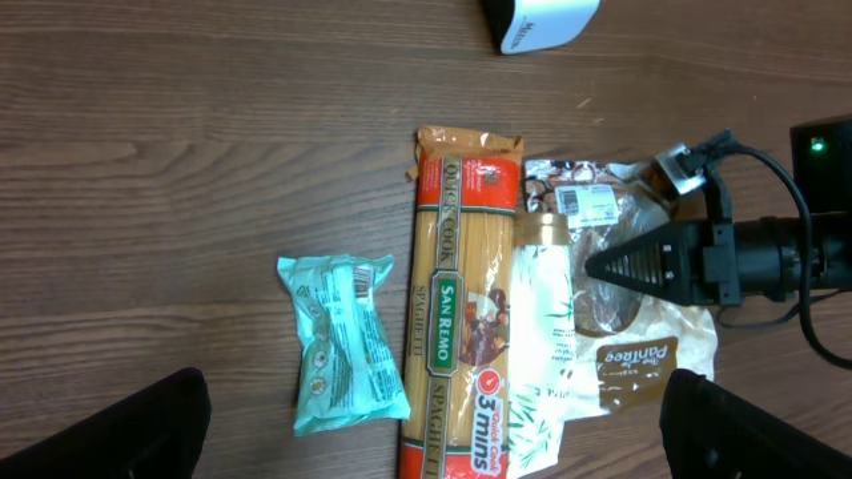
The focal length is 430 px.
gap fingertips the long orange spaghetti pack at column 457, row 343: 24 centimeters
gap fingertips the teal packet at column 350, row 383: 23 centimeters
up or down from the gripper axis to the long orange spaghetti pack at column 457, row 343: down
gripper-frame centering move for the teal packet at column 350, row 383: left 5 centimeters and down 16 centimeters
